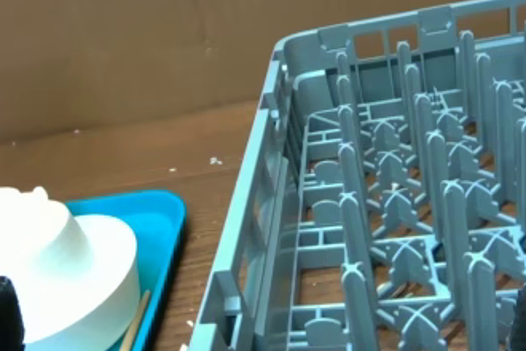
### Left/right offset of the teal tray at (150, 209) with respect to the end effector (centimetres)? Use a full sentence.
The side offset from the fingertips to the teal tray works out to 10.5 centimetres left.

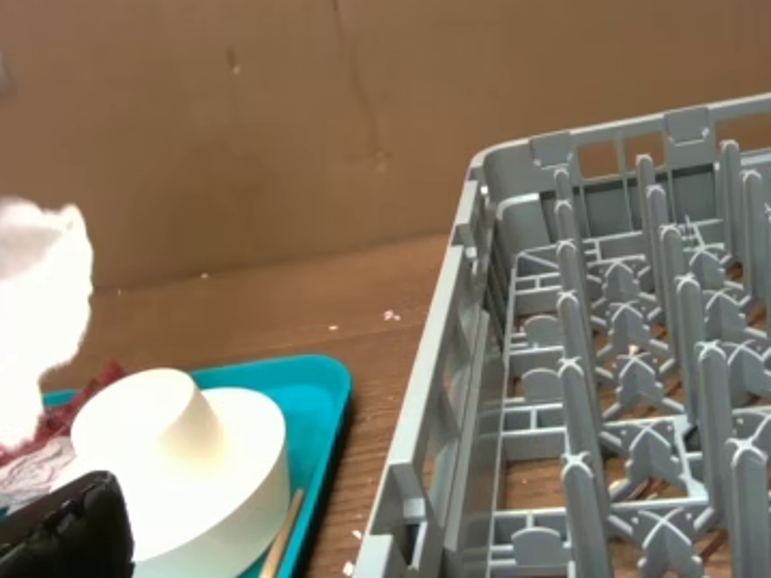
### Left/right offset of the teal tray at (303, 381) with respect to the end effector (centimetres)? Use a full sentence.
The side offset from the fingertips to the teal tray works out to 10.5 centimetres left.

